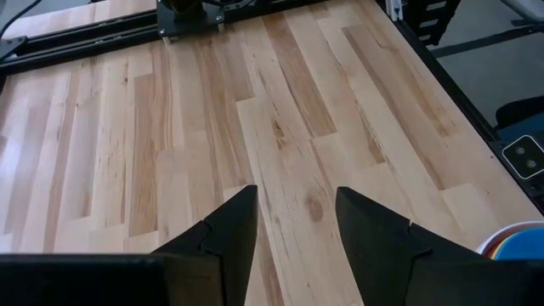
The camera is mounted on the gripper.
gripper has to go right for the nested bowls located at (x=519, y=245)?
Yes.
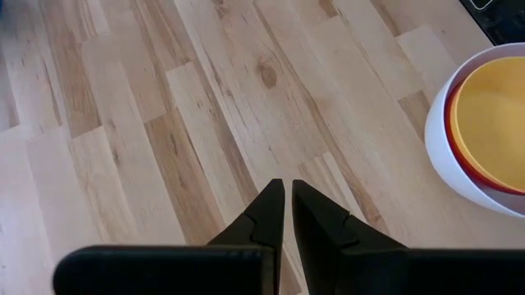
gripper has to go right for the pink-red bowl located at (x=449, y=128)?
Yes.
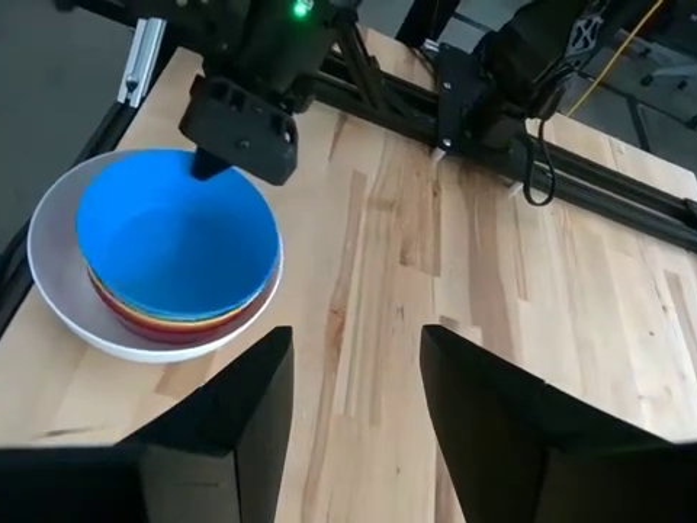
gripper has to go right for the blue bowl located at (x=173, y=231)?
No.
